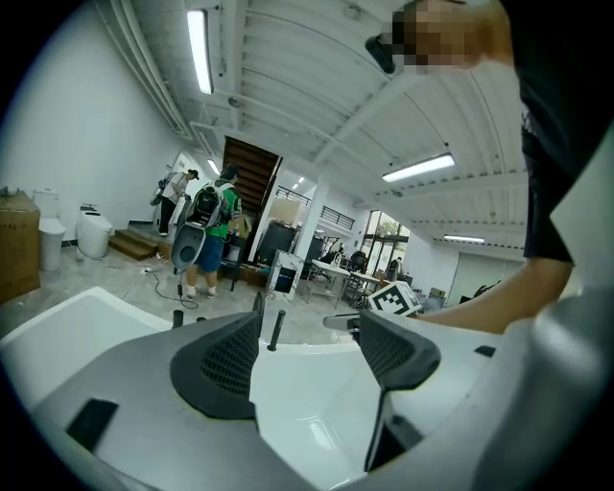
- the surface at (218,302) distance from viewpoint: 1.60 m
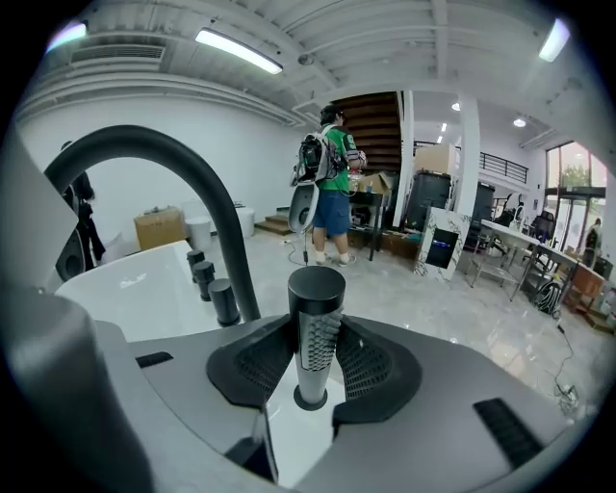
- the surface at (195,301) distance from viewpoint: 0.28 m
